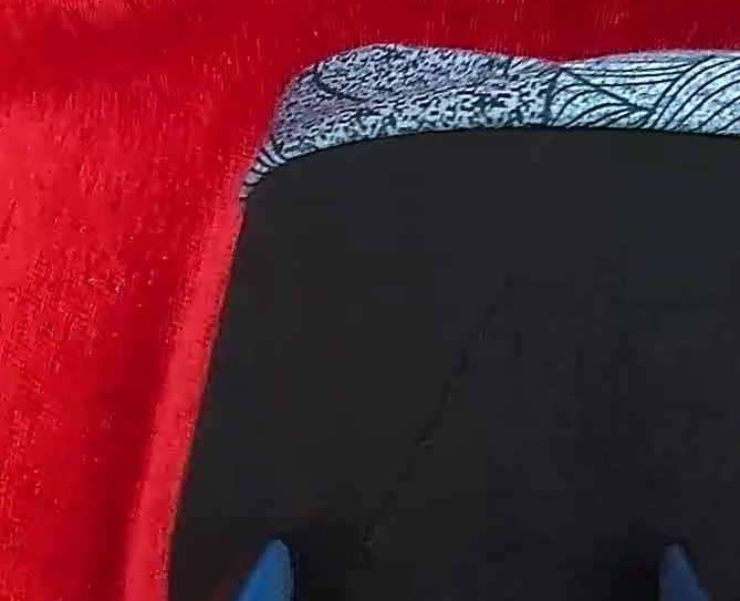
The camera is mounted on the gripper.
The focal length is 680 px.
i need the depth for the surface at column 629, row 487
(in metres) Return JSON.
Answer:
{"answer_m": 0.104}
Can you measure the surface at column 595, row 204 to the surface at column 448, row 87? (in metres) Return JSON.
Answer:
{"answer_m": 0.043}
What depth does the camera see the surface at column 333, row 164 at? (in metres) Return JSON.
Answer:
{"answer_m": 0.148}
